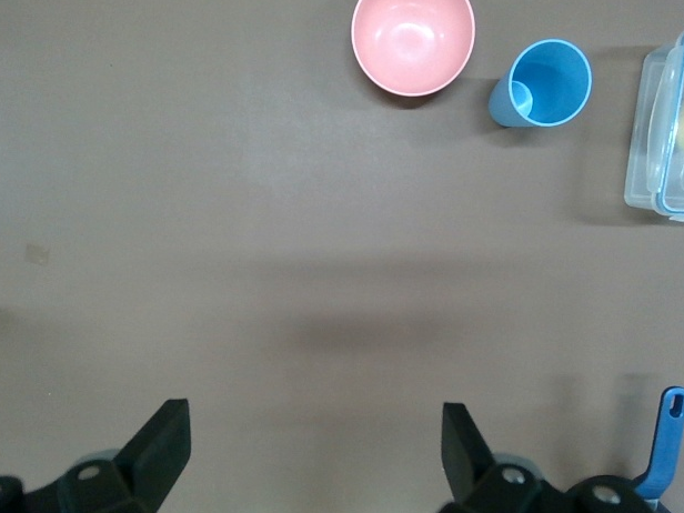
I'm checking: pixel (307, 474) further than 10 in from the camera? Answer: yes
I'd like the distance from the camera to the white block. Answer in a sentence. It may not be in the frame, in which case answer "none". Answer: none
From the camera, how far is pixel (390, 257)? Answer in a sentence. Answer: Pixel (390, 257) has a depth from the camera of 22.0 in.
